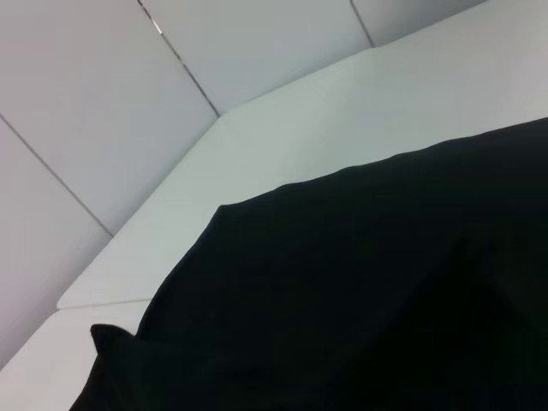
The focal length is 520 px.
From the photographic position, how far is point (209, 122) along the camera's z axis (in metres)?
1.156

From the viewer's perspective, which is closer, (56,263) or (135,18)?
(56,263)

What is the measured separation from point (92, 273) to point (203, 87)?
0.491m

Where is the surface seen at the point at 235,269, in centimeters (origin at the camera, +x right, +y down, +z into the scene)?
(-4.9, 6.9, 57.9)

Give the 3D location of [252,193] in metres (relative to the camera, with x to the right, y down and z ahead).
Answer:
(-0.038, -0.019, 0.731)

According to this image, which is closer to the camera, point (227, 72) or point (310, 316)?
point (310, 316)

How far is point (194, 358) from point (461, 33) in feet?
1.947

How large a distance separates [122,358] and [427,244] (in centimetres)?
33.5

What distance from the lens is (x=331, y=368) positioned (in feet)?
1.260

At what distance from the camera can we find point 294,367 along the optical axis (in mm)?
408

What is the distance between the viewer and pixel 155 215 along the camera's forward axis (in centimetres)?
89.6

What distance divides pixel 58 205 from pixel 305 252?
21.42 inches

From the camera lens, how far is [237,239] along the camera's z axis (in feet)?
2.082

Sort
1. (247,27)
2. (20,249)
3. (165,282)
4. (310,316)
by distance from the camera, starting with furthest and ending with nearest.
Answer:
1. (247,27)
2. (20,249)
3. (165,282)
4. (310,316)

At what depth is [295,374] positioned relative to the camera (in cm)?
40.1

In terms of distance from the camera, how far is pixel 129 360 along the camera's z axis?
537 mm

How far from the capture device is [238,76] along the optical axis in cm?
108.9

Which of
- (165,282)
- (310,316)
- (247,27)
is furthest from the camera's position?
(247,27)

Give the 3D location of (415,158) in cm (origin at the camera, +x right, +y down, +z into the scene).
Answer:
(14.4, -5.1, 55.0)

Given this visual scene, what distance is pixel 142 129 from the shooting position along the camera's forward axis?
1025 mm

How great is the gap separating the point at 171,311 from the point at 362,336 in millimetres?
269

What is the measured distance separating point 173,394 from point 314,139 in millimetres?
423

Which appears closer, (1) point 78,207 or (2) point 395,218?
(2) point 395,218
